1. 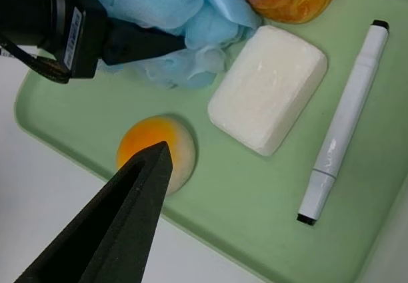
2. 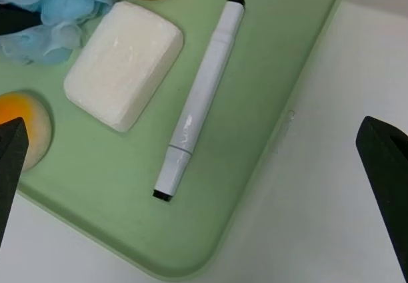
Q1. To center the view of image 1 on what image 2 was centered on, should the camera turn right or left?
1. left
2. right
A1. 2

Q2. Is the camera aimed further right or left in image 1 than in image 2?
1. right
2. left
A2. 2

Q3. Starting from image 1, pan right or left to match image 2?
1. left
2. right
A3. 2

